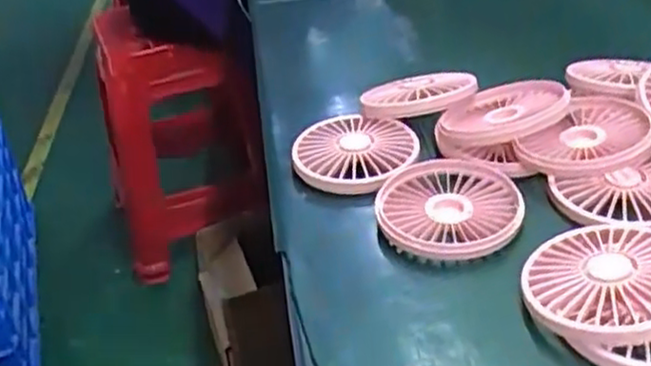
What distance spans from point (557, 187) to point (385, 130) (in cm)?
13.0

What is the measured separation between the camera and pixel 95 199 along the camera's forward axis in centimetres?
152.8

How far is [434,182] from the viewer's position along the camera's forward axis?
489 mm

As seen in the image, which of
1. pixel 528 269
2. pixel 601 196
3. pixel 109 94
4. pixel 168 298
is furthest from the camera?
pixel 168 298

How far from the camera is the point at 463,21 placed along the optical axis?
3.091ft

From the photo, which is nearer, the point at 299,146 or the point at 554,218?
the point at 554,218

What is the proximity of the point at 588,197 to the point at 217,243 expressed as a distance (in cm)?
85.2

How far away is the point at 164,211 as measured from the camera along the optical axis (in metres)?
1.429

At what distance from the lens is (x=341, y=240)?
448 mm

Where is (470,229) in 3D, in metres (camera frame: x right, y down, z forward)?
(0.088, 0.028, 0.438)

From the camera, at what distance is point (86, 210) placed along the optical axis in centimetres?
157.0

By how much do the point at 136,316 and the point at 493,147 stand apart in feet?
3.632

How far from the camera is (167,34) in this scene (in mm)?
1189

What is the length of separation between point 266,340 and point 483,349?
0.659m

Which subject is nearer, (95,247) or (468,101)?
(468,101)

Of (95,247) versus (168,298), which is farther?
(95,247)

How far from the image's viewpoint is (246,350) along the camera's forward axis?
3.386ft

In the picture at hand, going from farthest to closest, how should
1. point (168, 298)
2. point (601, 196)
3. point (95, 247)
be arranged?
point (95, 247), point (168, 298), point (601, 196)

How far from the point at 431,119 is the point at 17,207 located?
1.042 metres

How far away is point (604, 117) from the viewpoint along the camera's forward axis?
0.499 metres

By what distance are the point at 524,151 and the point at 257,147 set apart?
95.1 centimetres

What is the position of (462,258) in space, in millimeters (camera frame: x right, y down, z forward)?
(79, 43, 418)

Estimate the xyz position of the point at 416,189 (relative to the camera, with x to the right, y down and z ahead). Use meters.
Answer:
(0.060, 0.004, 0.474)
